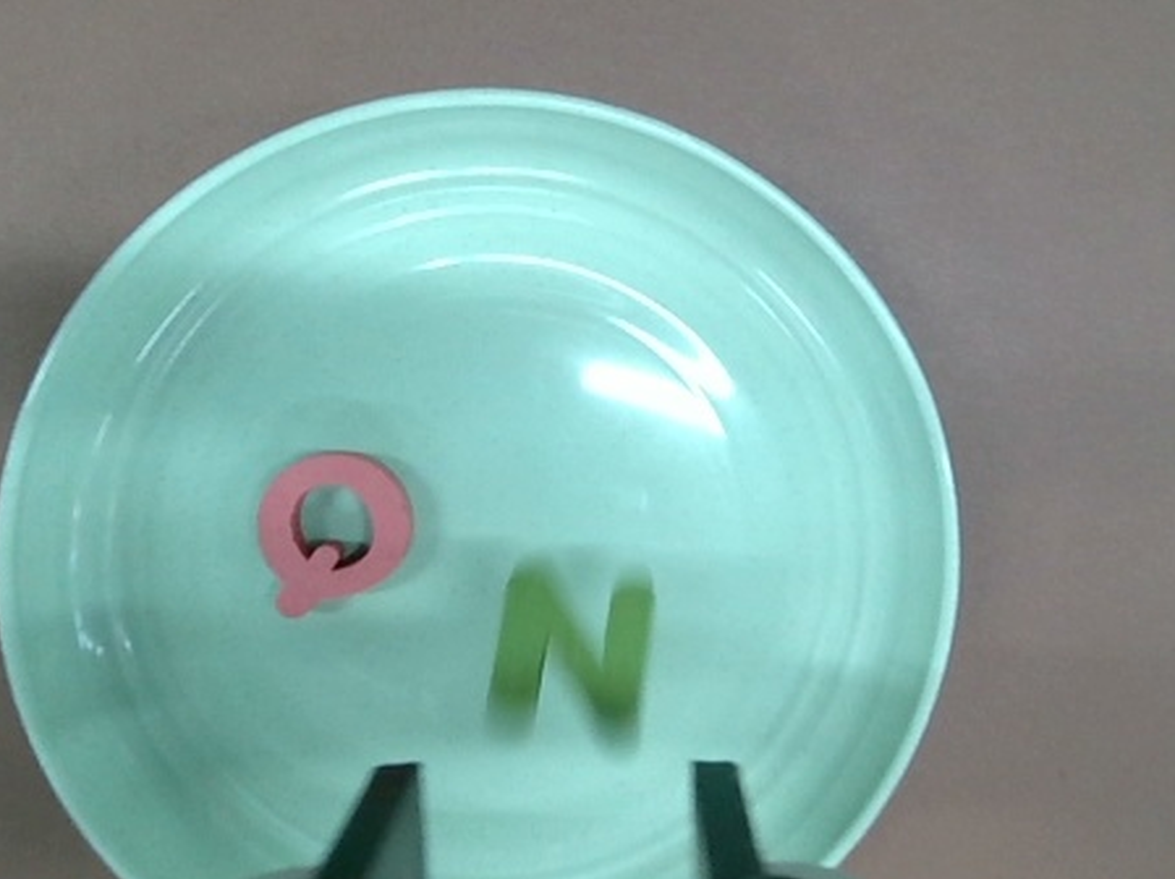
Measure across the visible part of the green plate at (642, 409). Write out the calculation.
True span ≈ 19.5 cm
Edges: (43, 366), (916, 734)
Span in pixels = √((916 − 43)² + (734 − 366)²) = 947 px
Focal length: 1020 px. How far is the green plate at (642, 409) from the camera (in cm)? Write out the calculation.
Distance from the camera = focal length × true span ÷ span in pixels = 1020 × 19.5 ÷ 947 = 21.0 cm
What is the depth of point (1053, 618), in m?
0.247
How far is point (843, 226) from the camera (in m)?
0.232
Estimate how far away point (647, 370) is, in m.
0.223
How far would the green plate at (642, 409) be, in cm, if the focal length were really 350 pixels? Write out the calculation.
Distance from the camera = focal length × true span ÷ span in pixels = 350 × 19.5 ÷ 947 = 7.2 cm
